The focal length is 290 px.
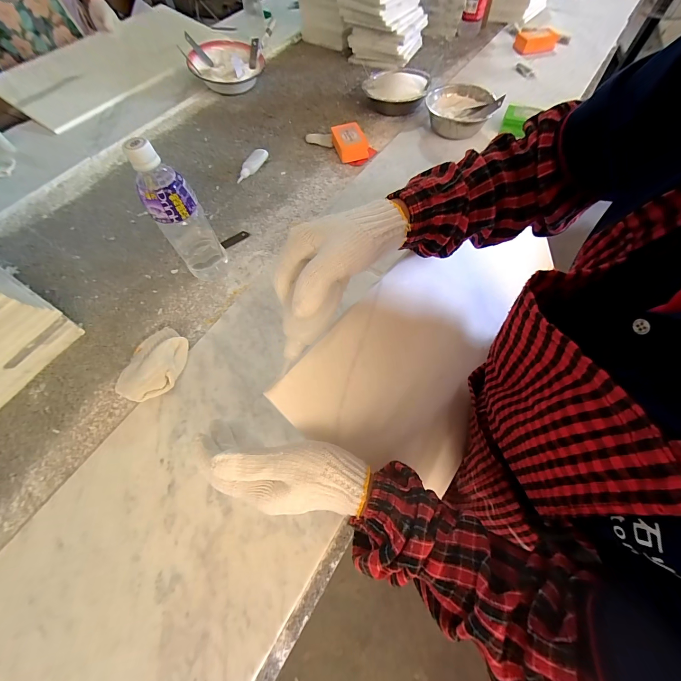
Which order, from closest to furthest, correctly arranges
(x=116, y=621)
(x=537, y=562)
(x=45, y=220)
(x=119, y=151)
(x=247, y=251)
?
1. (x=537, y=562)
2. (x=116, y=621)
3. (x=247, y=251)
4. (x=45, y=220)
5. (x=119, y=151)

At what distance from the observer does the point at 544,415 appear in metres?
0.205

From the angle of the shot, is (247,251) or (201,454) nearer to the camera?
(201,454)

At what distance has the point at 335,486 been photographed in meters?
0.248

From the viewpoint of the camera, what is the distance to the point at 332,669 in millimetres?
829

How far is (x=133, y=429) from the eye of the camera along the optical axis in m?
0.380

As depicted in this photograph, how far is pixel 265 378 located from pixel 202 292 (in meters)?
0.203

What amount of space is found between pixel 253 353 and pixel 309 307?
21.3 cm

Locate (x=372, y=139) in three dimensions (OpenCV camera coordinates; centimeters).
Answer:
(7.2, -45.4, 66.3)

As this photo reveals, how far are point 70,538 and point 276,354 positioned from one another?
0.992ft

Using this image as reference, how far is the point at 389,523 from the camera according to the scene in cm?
23.2

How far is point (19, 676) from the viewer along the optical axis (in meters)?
0.280

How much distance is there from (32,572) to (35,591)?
0.75 inches

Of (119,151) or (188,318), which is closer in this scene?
(188,318)

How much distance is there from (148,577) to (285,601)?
148 millimetres

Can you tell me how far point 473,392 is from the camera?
0.411m

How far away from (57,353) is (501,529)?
2.189ft

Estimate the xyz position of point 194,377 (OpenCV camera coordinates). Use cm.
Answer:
(-20.3, 5.1, 40.8)

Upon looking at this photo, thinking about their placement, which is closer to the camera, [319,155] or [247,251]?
[247,251]

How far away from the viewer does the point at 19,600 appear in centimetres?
30.4

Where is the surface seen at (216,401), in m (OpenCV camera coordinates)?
(-0.166, 0.081, 0.392)

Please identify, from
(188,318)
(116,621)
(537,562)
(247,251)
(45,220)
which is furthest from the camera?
(45,220)

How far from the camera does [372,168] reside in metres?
0.600
